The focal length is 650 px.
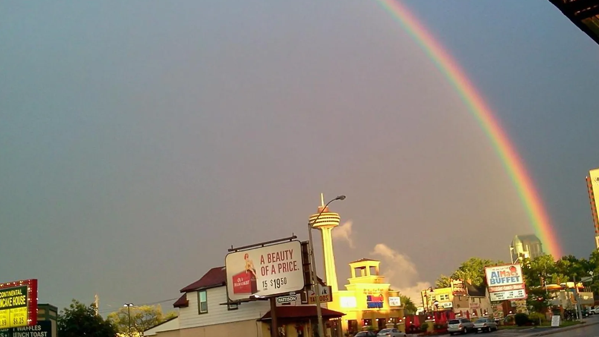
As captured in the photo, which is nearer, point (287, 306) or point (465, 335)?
point (287, 306)

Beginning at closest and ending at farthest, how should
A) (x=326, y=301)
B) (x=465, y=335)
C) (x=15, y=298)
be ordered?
(x=15, y=298)
(x=326, y=301)
(x=465, y=335)

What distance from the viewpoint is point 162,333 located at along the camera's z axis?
5152cm

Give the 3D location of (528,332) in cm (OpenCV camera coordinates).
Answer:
(2171, 1555, 6134)

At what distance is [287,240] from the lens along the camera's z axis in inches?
1899

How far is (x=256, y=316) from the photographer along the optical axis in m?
47.2

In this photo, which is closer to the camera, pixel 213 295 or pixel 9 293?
pixel 9 293

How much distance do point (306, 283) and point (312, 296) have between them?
6.07m

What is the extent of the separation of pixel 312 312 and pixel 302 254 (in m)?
5.67

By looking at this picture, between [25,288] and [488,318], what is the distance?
57.0m

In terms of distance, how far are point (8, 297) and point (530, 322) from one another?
210 feet

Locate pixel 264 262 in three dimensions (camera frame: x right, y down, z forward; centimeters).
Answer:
(-262, 701, 4841)

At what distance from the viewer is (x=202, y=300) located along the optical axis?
50096 mm

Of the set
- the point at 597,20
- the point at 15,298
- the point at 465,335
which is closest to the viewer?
the point at 597,20

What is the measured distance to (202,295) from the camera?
5016 cm

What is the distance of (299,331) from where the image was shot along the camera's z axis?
48934 millimetres

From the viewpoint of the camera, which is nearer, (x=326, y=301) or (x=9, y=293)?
(x=9, y=293)

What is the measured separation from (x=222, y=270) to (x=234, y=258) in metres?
4.55

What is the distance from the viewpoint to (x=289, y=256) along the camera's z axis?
47426 millimetres

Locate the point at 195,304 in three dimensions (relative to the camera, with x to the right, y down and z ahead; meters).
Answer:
(-8.09, 10.60, 50.41)

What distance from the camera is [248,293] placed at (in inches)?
1859

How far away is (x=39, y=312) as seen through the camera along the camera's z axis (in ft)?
125

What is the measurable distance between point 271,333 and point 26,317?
66.8ft
